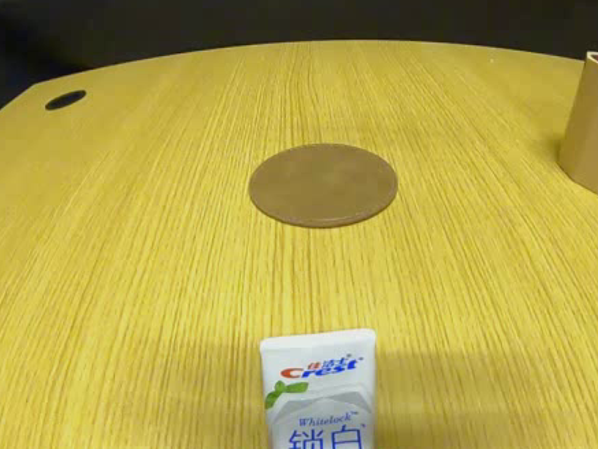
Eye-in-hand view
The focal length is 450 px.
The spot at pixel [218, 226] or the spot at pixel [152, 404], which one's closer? the spot at pixel [152, 404]
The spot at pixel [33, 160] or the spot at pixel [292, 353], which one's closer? the spot at pixel [292, 353]
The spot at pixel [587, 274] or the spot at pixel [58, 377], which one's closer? the spot at pixel [58, 377]
